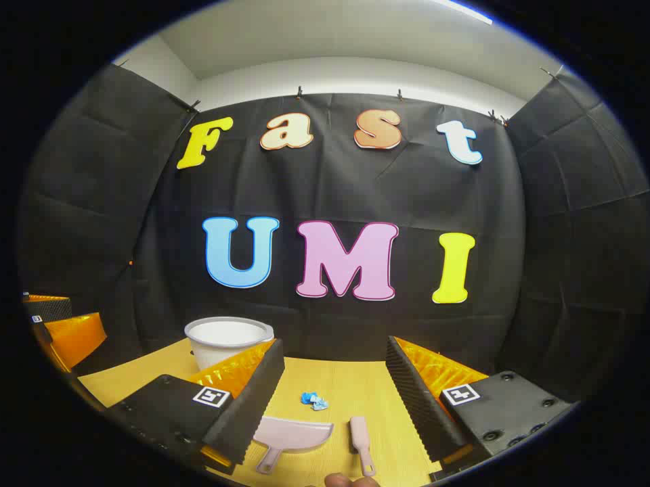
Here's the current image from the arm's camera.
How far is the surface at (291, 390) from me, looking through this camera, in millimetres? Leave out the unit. 516
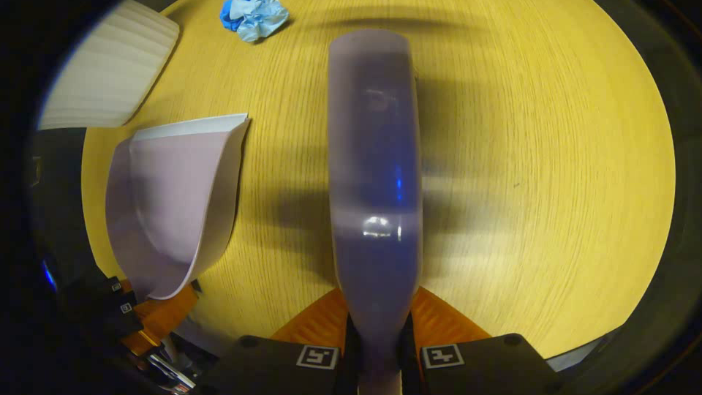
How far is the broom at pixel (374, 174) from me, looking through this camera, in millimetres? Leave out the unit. 86
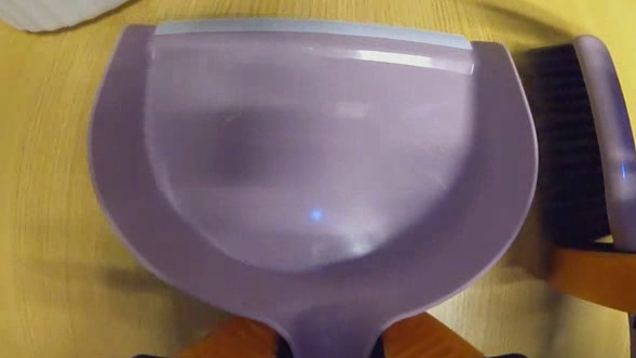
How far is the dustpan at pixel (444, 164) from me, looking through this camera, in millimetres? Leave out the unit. 139
